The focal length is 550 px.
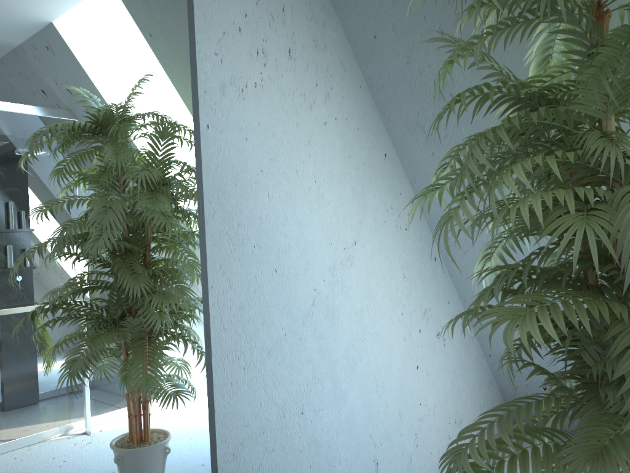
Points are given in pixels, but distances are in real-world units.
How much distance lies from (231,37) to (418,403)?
1.77 m

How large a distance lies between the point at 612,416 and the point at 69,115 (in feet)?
4.56

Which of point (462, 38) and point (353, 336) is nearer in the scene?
point (462, 38)

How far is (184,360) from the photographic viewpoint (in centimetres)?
159

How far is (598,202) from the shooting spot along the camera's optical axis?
1112 millimetres

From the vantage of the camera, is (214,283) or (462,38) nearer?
(214,283)

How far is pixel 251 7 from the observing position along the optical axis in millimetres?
1832

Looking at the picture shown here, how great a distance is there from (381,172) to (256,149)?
734 mm

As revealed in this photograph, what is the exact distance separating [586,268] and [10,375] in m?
1.36

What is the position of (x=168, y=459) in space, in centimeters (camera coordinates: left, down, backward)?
(41, 63, -154)

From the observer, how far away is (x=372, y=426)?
2.25 metres

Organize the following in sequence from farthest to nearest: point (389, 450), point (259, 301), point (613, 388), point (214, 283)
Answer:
point (389, 450) → point (259, 301) → point (214, 283) → point (613, 388)

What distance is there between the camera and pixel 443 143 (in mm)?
2307

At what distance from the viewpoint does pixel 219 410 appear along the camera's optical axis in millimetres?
1661

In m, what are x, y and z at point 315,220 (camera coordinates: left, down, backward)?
(0.00, -0.06, -2.03)

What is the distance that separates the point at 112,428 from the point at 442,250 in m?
1.79

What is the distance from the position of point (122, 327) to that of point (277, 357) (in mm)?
582

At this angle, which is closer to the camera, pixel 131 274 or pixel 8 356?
pixel 8 356

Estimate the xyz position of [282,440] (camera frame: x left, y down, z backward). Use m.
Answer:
(0.11, 0.69, -1.86)

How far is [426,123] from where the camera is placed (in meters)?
2.29

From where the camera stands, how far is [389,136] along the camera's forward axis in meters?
2.43

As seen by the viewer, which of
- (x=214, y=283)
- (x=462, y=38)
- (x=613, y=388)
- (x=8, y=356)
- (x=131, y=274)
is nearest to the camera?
(x=613, y=388)

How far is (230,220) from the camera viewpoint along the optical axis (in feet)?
5.66
